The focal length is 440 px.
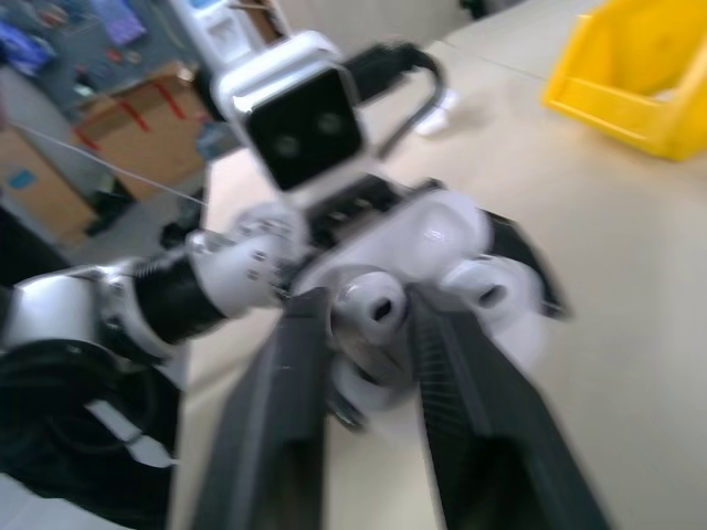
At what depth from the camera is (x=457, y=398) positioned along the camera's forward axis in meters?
0.065

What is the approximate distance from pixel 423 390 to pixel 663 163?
31.2cm

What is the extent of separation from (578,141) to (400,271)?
1.037 feet

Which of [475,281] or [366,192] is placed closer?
[475,281]

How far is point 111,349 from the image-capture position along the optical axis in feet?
0.801

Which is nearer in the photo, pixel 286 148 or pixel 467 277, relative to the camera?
pixel 467 277

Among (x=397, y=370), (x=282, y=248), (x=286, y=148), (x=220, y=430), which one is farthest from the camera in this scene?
(x=282, y=248)

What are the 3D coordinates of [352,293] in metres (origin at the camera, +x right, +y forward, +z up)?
(0.001, 0.101, -0.007)

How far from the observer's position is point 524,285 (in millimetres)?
116

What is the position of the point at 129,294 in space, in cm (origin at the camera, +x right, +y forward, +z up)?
(-12.1, 24.0, -1.7)

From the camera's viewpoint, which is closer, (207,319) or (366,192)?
(366,192)

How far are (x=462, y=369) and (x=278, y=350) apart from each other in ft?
0.095

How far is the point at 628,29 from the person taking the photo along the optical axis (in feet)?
1.096

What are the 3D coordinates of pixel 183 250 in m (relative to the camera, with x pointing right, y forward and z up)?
(-0.092, 0.245, 0.008)

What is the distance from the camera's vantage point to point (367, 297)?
0.330 ft

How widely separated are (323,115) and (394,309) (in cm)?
8.6

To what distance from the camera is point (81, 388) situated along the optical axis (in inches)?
9.57

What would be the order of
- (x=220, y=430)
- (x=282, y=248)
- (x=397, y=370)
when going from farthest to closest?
1. (x=282, y=248)
2. (x=397, y=370)
3. (x=220, y=430)

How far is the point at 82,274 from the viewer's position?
0.846 ft

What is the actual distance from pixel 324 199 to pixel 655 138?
0.751ft

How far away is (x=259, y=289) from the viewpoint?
0.797ft

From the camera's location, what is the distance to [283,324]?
79 mm

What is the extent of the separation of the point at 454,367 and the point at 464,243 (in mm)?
58
